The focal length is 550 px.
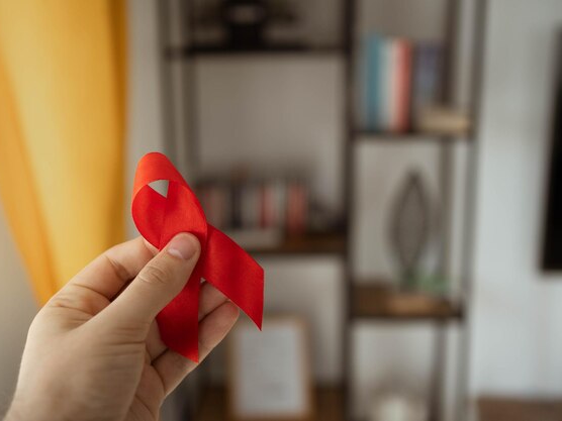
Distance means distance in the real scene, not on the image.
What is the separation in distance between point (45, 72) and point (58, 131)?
0.09 m

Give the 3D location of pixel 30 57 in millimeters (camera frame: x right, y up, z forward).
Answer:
(-345, 212, 771)

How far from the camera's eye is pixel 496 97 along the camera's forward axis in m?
1.84

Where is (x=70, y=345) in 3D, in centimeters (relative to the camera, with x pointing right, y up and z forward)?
(-22, -14, 59)

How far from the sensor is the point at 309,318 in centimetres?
205

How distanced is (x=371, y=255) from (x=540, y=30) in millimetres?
929

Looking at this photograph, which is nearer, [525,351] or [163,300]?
[163,300]

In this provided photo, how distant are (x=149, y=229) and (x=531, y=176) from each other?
62.0 inches

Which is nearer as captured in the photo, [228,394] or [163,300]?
[163,300]

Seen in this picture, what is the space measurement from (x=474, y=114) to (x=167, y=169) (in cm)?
124

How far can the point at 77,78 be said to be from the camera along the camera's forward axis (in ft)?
3.04

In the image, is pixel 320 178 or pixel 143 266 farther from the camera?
pixel 320 178

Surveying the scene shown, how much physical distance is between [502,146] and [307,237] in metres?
0.73

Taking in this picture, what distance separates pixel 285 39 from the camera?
5.65 feet

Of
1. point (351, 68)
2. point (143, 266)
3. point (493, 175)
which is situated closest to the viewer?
point (143, 266)

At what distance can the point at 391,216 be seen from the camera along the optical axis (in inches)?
76.1

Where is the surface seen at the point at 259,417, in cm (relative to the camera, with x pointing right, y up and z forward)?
(-7, -71, 189)

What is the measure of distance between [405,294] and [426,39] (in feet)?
2.78

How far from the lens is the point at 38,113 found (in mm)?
791

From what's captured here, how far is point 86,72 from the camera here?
38.1 inches

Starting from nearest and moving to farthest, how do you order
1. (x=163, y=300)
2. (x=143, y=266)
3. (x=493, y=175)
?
(x=163, y=300) < (x=143, y=266) < (x=493, y=175)

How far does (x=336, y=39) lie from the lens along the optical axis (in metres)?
1.82

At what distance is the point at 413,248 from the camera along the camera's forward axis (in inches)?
71.3
